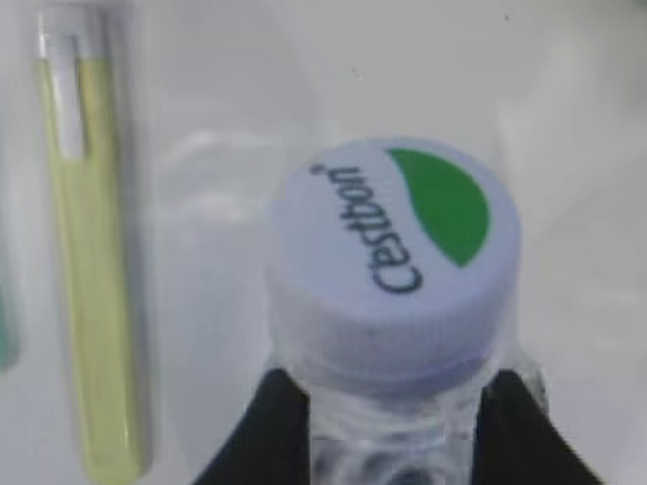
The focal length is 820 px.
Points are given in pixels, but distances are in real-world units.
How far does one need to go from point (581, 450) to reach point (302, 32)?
0.142 m

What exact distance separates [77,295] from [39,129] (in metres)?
0.044

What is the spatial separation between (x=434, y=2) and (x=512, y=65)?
1.02 inches

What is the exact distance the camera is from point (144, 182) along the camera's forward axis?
0.721 ft

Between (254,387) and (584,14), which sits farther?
(254,387)

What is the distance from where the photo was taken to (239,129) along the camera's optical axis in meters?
0.215

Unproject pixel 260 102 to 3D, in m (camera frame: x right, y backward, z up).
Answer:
(-0.016, -0.213, 0.036)

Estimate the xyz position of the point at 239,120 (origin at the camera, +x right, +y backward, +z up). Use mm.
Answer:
(-22, -215, 32)

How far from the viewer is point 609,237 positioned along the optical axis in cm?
21.8

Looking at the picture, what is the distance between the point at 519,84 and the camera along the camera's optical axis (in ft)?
0.686

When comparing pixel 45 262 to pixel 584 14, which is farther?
pixel 45 262

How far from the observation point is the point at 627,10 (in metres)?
0.203

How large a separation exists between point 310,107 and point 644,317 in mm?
109

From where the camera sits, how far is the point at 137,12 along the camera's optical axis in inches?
8.23

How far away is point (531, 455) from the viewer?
9.0 cm

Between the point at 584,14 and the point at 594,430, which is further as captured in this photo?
the point at 594,430

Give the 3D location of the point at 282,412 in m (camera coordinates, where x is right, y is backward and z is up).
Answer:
(-0.005, -0.102, -0.021)

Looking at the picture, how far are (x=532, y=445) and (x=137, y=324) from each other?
0.513 ft

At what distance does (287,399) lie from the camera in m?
0.106

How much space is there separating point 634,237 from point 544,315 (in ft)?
0.107

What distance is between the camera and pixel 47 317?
230 mm
